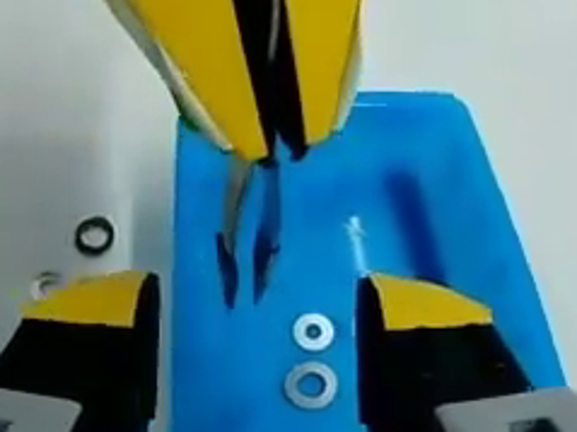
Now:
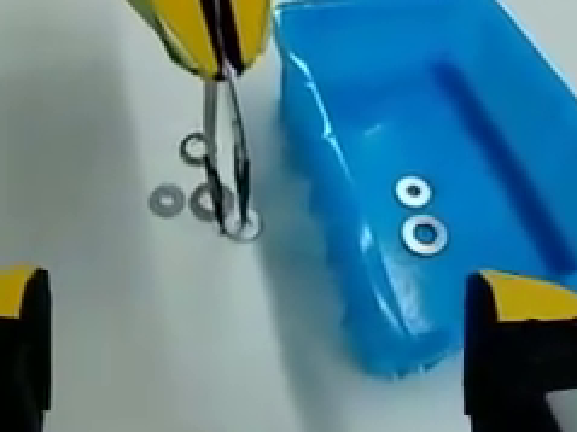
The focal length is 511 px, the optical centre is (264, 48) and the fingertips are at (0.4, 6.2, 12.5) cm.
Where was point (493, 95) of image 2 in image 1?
[447, 225]
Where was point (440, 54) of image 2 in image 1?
[401, 164]
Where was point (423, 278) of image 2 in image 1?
out of view
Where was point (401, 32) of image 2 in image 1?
[368, 136]
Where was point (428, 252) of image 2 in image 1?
[313, 406]
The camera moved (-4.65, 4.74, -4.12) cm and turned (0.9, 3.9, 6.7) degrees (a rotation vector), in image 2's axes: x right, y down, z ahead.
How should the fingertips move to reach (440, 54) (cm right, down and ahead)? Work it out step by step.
In image 1: (401, 164)
Lens distortion: small
With the camera's turn undone = (401, 164) rotated by (-0.9, -3.9, -6.7) degrees = (378, 156)
Parallax in y = 156 − 54 = 102 px
Pixels from centre = 156 − 48 = 108 px
Depth = (focal length × move down − pixels from centre × move ahead) ÷ parallax = (511 × 4.74 − 108 × (-4.12)) ÷ 102 = (2422.14 − (-444.96)) ÷ 102 = 2867.1 ÷ 102 = 28.1 cm
Right of the camera ≈ 10.0 cm
Down from the camera ≈ 0.3 cm
Offset = (right, down, depth) − fingertips = (10.0, 0.3, 28.1) − (0.4, 6.2, 12.5) = (9.6, -5.9, 15.6) cm
If I closed now, would that point be between the fingertips? no
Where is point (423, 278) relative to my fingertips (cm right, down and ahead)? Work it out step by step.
In image 1: out of view, so can't triangulate
Depth by eye ≈ 18.5 cm
Right of the camera ≈ 6.4 cm
Down from the camera ≈ 9.3 cm
Offset = (right, down, depth) − fingertips = (6.4, 9.3, 18.5) − (0.4, 6.2, 12.5) = (6.0, 3.1, 6.0) cm
If I closed now, would that point be between the fingertips? no
